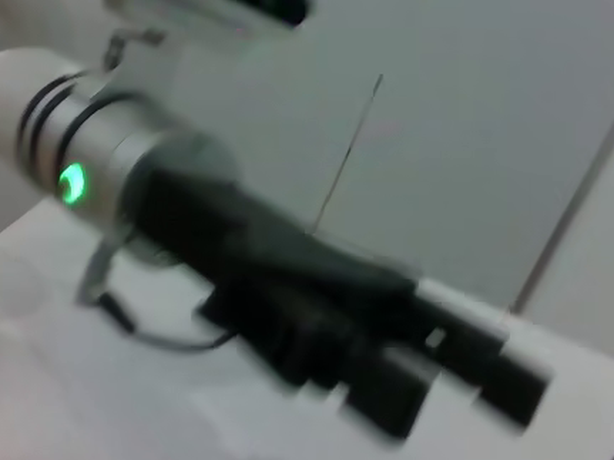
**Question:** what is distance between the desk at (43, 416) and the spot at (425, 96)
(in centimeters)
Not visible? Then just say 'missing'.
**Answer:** 105.5 centimetres

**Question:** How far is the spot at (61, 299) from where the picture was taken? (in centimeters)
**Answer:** 50.1 centimetres

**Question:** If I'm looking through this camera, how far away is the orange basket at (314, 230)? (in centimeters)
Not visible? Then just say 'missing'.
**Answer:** missing

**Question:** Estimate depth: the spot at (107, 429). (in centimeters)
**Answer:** 42.5 centimetres

